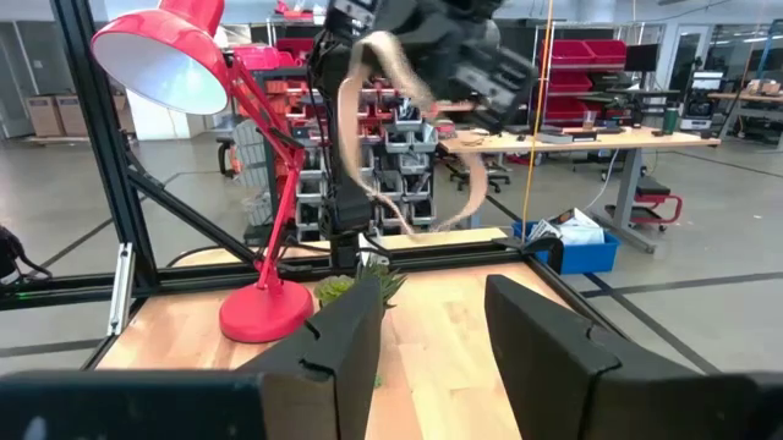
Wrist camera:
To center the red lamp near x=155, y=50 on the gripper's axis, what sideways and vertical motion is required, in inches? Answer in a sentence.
To line the gripper up with the red lamp near x=155, y=50 in its own frame, it should move 9.3 inches to the left and 3.1 inches up.
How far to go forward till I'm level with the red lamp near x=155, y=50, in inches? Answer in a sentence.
Along where the gripper points, the separation between its tips and the red lamp near x=155, y=50 is 12.2 inches.
